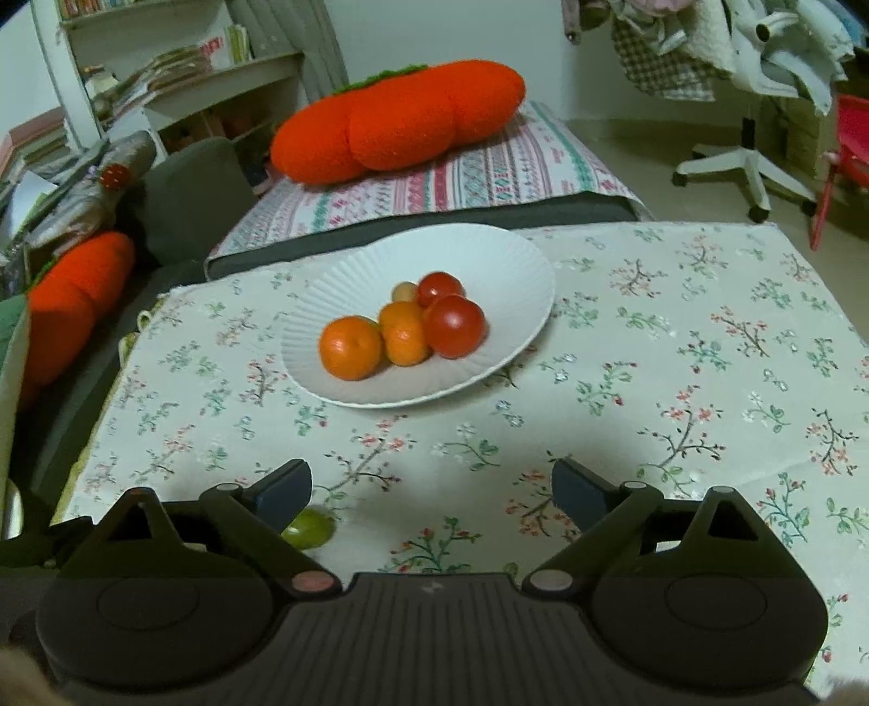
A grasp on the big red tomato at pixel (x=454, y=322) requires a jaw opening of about 41 millimetres.
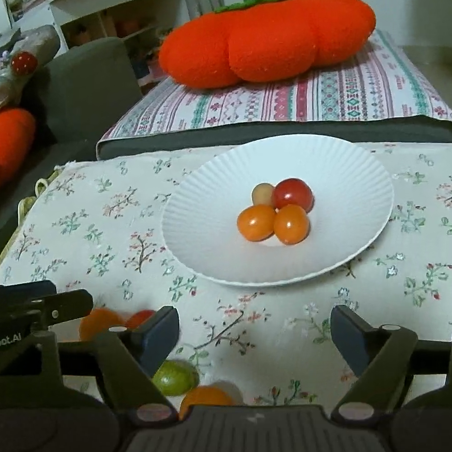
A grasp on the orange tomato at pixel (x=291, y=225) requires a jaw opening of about 31 millimetres.
